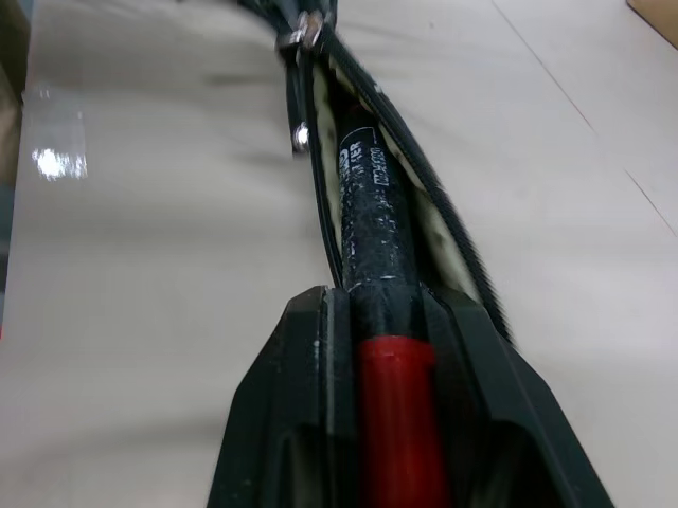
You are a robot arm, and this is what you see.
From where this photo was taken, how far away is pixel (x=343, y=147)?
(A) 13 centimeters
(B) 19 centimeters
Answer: (A)
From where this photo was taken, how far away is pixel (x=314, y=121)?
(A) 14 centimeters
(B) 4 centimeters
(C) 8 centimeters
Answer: (A)
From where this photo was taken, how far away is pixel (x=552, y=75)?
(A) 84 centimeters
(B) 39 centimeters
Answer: (B)
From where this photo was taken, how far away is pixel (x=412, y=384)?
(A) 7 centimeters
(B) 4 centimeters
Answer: (A)
